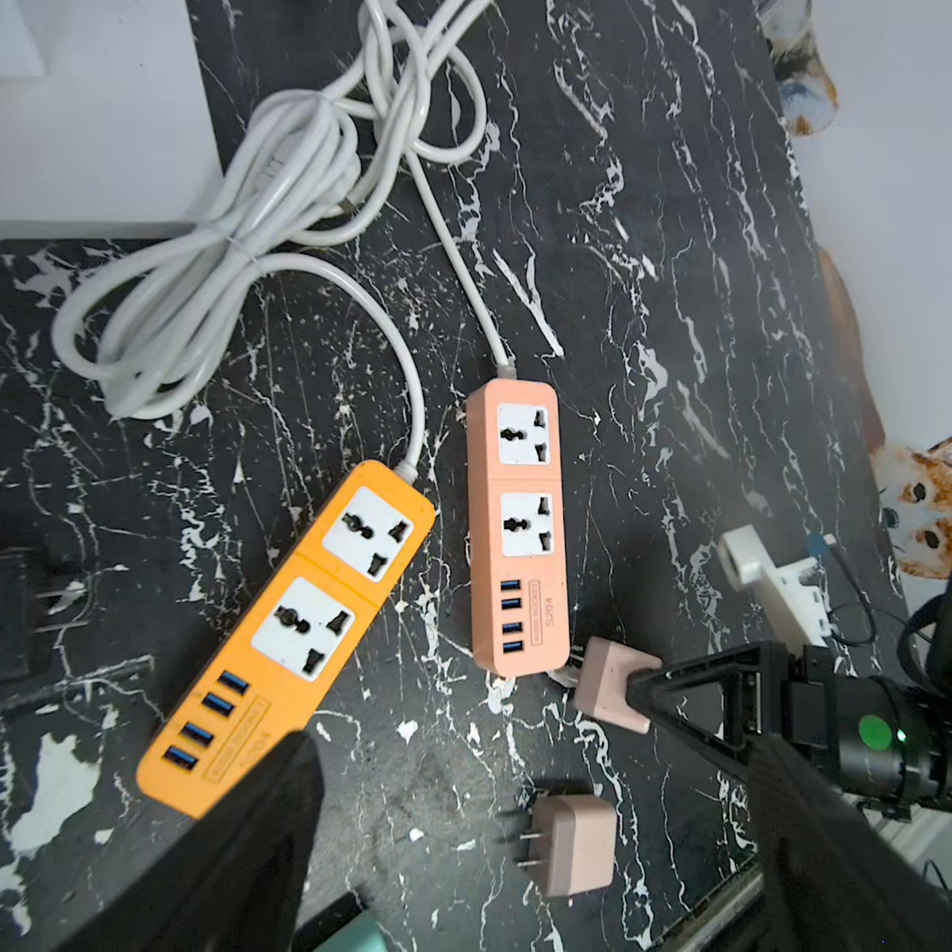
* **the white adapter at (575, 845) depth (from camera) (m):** 0.298
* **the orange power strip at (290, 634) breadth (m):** 0.048
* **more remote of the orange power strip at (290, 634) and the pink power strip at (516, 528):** pink power strip
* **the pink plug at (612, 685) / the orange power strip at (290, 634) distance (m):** 0.178
